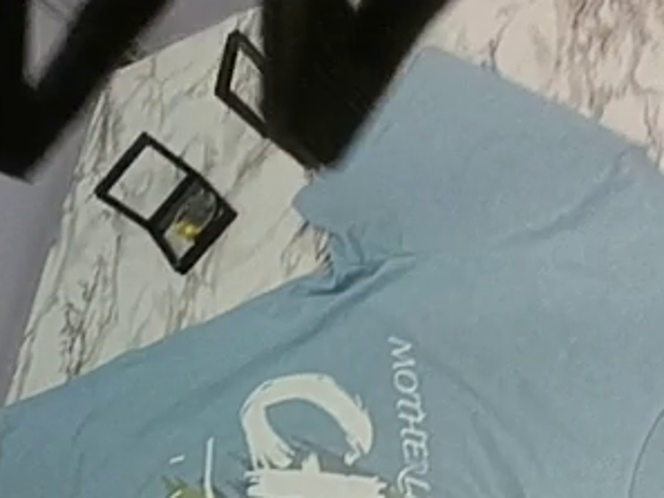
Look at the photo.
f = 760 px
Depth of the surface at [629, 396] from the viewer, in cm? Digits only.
36.9

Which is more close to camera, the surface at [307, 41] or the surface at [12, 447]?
surface at [307, 41]

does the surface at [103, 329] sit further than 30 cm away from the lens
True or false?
True

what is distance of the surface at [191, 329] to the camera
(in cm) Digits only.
58.0

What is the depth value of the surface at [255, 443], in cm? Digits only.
49.1

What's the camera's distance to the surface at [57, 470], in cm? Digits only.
59.3

